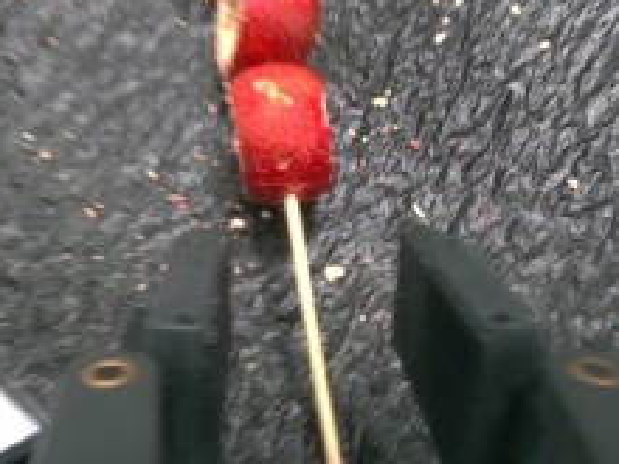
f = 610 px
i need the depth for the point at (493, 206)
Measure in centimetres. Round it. 15cm
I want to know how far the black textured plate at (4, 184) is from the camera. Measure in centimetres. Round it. 13cm
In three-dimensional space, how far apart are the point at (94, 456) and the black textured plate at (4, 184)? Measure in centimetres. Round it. 10cm
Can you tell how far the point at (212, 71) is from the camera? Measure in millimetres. 161mm
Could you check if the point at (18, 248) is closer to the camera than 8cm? no
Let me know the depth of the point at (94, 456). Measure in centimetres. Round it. 6cm
